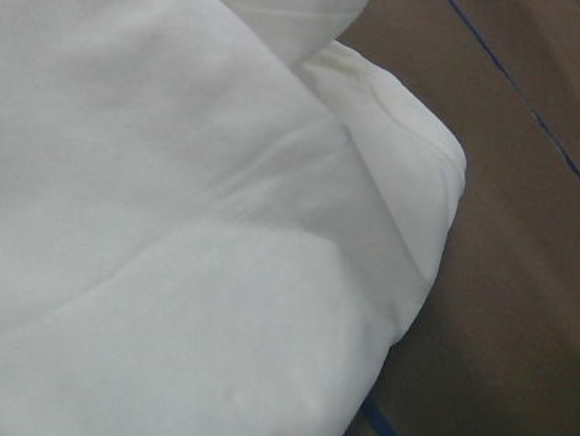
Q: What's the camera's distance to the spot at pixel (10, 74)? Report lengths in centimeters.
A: roughly 21.0 centimeters
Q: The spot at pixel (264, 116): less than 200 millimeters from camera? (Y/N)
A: N
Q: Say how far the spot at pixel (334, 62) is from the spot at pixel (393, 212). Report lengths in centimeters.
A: roughly 10.8 centimeters
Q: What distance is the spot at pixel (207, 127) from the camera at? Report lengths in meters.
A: roughly 0.245 meters
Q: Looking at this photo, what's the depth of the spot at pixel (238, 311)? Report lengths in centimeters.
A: roughly 23.4 centimeters
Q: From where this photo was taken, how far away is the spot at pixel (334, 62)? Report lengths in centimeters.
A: roughly 40.7 centimeters
